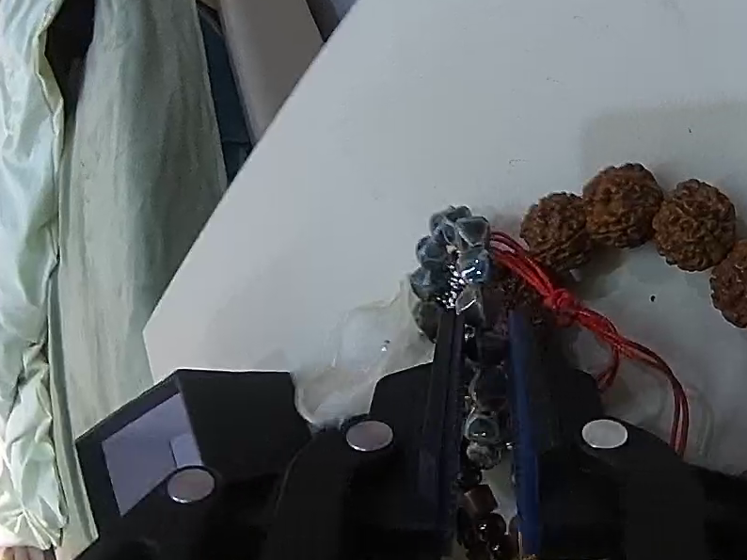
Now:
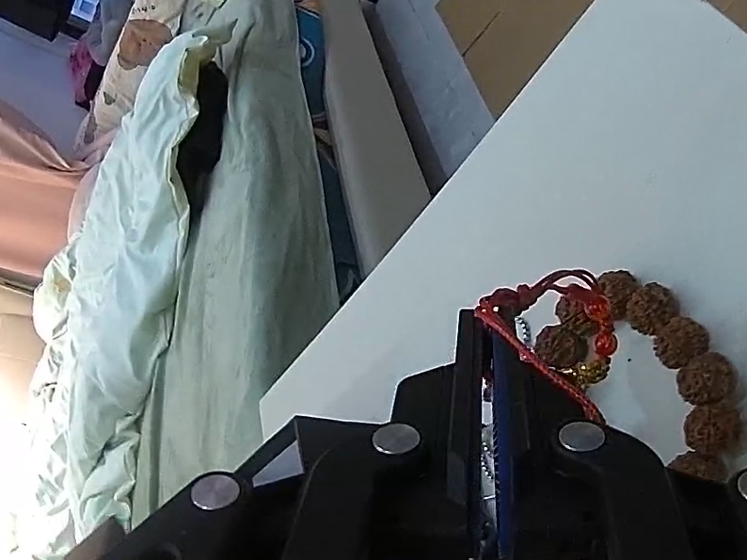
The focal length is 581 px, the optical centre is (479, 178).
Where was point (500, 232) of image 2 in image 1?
[420, 89]
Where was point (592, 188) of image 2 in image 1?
[567, 16]
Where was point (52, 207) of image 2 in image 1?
out of view
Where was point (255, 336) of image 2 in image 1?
[134, 244]
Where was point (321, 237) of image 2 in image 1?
[204, 115]
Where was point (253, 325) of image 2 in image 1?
[130, 232]
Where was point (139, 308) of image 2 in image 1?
[22, 224]
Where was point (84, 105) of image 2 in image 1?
out of view
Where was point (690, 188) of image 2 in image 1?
[743, 15]
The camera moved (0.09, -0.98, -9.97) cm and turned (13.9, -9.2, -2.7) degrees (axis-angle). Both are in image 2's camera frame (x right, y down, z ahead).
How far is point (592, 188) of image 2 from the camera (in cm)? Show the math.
Same point in image 1: (567, 16)
Lens distortion: small
Corrected for the turn = (567, 16) rotated by (-13.9, 9.2, 2.7) degrees = (665, 164)
Parallax in x = 665 - 592 = 73 px
Pixels from centre = 665 - 479 = 186 px
Depth = (focal length × move right - pixels from centre × move ahead) / parallax = (581 × 0.09 - 186 × (-9.97)) / 73 = (52.29 - (-1854.42)) / 73 = 1906.71 / 73 = 26.1 cm
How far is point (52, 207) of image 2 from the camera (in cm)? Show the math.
Same point in image 1: out of view, so can't triangulate
Depth by eye ≈ 182.9 cm
